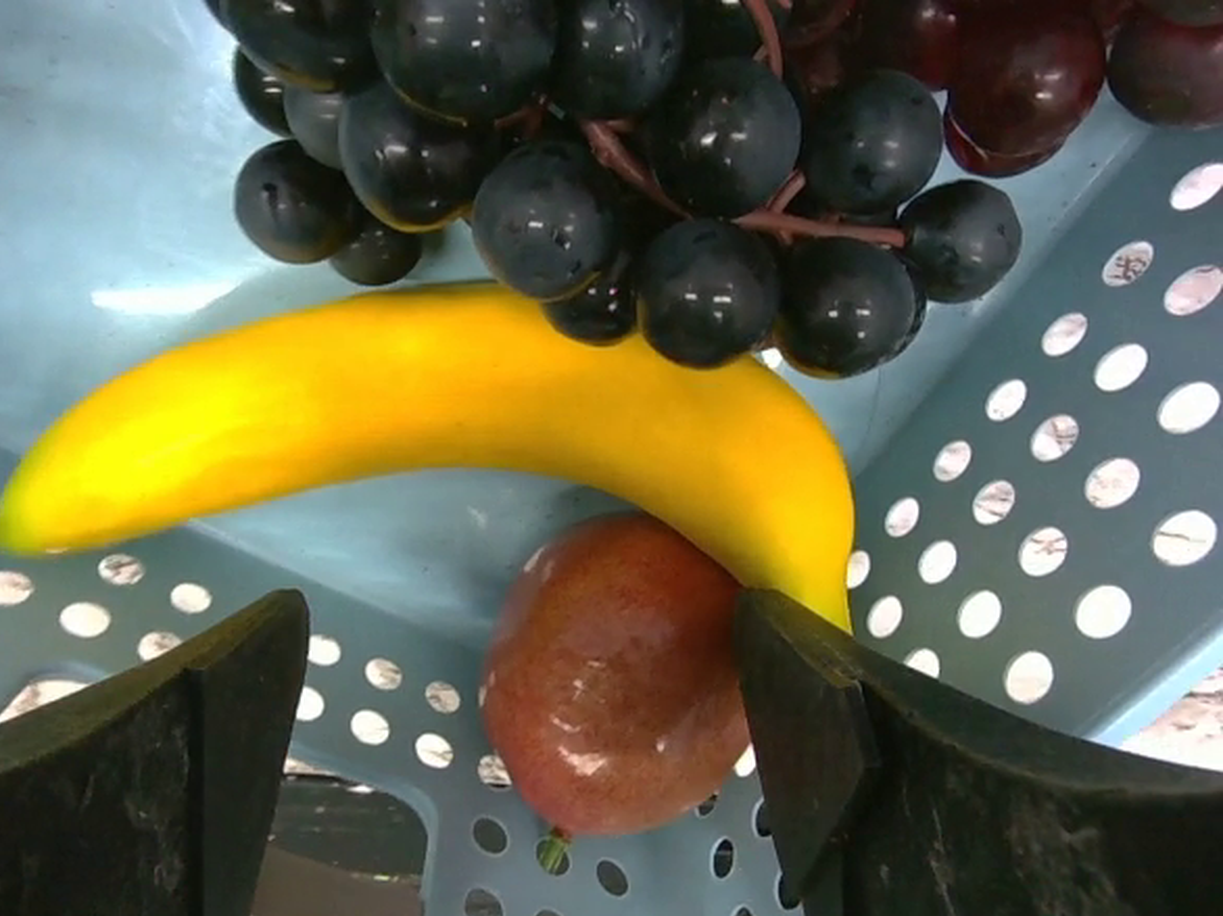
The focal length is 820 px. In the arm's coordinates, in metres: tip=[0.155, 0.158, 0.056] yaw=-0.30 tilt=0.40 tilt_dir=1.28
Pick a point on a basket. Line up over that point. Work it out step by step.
Basket: pixel (1036, 453)
Going straight down, the gripper lands at: (524, 544)
Gap right in the picture: about 0.089 m
Gap up in the picture: about 0.028 m
Picture right, in the arm's axes = (cos(yaw), sin(yaw)) = (cos(-0.30), sin(-0.30)) = (0.955, -0.296)
Picture up, in the arm's axes = (-sin(yaw), cos(yaw)) = (0.296, 0.955)
Move = gap right * picture right + gap up * picture up = 0.089 * (0.955, -0.296) + 0.028 * (0.296, 0.955) = (0.093, 0.000) m
New position = tip + move = (0.155, 0.158) + (0.093, 0.000) = (0.248, 0.158) m
Distance to move = sqrt(0.093^2 + 0.000^2) = 0.093 m
Already lined up (within 0.02 m)? 0.093 >= 0.02, so no
